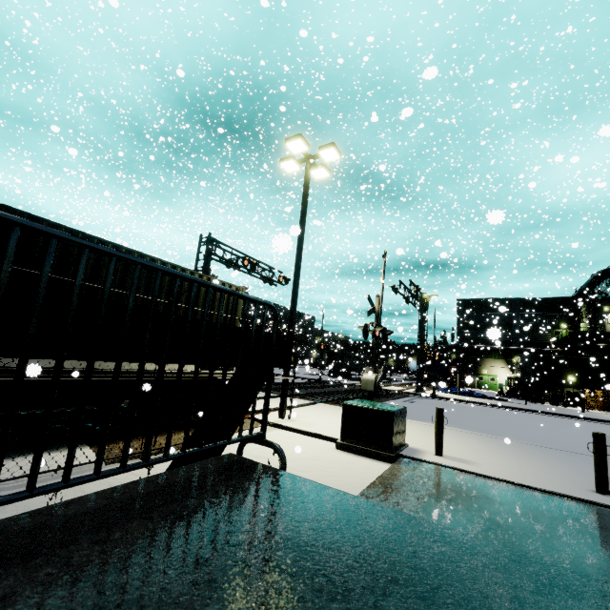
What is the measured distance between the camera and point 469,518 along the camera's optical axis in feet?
15.2

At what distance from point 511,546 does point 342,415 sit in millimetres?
4403

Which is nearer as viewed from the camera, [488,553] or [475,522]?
[488,553]

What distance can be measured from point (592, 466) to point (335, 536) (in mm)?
10897

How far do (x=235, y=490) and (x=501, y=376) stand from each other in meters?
57.4

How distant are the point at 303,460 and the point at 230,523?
6.17 metres

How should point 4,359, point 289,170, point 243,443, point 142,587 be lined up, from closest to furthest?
point 142,587
point 243,443
point 4,359
point 289,170

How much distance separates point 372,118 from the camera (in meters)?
6.12

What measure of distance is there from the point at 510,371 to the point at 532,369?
631 inches

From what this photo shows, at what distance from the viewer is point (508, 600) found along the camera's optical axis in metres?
0.92

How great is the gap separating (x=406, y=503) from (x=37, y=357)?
541 cm

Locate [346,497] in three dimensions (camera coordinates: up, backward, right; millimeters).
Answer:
(-949, -1507, 205)

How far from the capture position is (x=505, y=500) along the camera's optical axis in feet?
17.9

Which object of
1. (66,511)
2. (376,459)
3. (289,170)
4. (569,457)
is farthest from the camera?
(289,170)

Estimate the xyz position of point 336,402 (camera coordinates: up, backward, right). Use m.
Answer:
(-5.20, -16.22, 1.70)

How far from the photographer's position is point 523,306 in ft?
159

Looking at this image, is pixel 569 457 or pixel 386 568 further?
pixel 569 457

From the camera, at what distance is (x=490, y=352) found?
163 ft

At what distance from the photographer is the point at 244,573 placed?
0.92 m

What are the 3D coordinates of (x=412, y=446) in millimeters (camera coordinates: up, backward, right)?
(-3872, -8344, 2933)

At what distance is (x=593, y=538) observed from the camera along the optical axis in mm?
4402

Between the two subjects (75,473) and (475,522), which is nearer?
(475,522)

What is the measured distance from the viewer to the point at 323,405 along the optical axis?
1418 cm
